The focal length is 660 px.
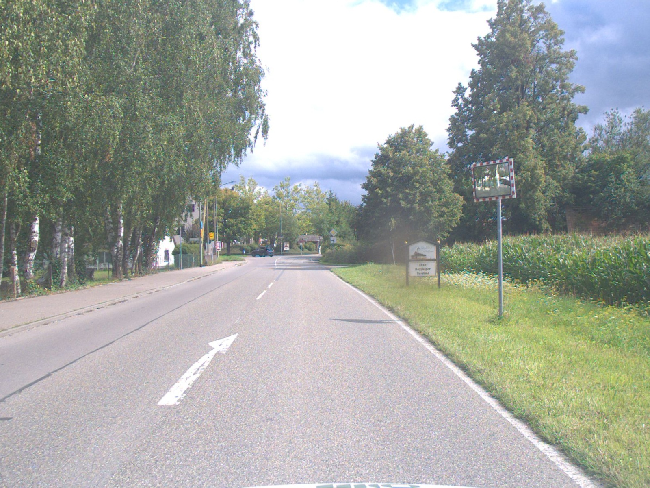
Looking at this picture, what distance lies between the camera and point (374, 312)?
1457 centimetres

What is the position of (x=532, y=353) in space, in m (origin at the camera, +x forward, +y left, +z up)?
(8.71, -2.77, -1.38)

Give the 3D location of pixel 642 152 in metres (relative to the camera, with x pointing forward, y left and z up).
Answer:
(61.70, -30.09, 8.23)

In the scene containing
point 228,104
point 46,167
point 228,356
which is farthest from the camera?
point 228,104

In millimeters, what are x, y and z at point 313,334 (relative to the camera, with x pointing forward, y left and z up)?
(10915, 193, -1439)

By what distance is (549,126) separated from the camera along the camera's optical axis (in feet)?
190

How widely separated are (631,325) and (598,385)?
653 centimetres

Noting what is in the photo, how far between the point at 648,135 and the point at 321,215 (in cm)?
3321

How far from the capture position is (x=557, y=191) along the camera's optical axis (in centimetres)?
5804

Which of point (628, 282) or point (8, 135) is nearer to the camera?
point (8, 135)

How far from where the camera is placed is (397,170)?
4867cm

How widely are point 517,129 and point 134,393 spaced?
187 feet

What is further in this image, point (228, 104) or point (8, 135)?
point (228, 104)

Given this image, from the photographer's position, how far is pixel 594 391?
642cm

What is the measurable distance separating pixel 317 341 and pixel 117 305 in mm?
9053

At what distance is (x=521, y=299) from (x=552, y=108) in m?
49.3

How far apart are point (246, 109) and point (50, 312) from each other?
21.4 metres

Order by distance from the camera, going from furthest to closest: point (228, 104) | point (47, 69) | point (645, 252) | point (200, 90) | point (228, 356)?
point (228, 104) > point (200, 90) > point (645, 252) > point (47, 69) > point (228, 356)

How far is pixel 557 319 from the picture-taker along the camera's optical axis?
13.5 meters

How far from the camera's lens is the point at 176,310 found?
1555cm

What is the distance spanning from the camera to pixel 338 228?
7317cm

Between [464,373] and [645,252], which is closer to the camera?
[464,373]

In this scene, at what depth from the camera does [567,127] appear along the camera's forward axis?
57.1m
